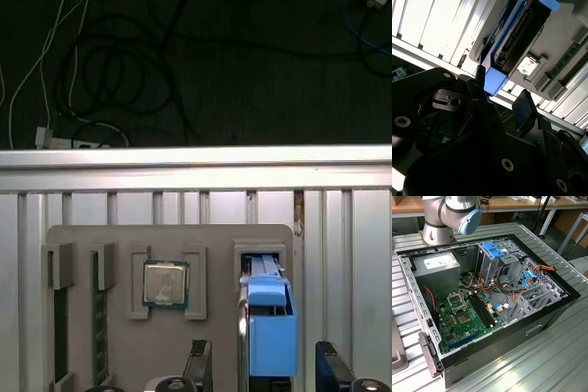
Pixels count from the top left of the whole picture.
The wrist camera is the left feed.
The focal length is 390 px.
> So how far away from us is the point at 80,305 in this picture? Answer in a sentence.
The camera is 33.4 cm from the point at 80,305.
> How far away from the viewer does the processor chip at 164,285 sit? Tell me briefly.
31.3 cm, roughly.
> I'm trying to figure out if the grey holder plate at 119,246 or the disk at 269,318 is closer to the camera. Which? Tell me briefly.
Going with the disk.
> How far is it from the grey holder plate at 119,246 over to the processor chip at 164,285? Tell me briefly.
Roughly 5.1 cm in a straight line.
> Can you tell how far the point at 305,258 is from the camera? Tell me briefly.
31.9 cm.
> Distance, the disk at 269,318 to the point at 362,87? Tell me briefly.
About 112.9 cm.
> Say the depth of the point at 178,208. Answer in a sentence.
The point at 178,208 sits about 33.4 cm away.
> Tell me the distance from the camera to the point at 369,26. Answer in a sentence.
That's 112.2 cm.
